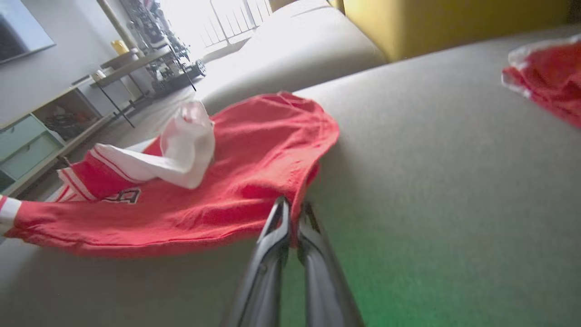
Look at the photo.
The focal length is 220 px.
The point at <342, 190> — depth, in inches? It's roughly 7.2 in from the lens.
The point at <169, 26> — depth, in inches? It's roughly 97.8 in from the lens.
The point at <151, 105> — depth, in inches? It's roughly 101.1 in from the lens.
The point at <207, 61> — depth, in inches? It's roughly 141.9 in from the lens.
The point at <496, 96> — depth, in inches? It's roughly 8.1 in from the lens.
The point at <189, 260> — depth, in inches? It's roughly 7.3 in from the lens.
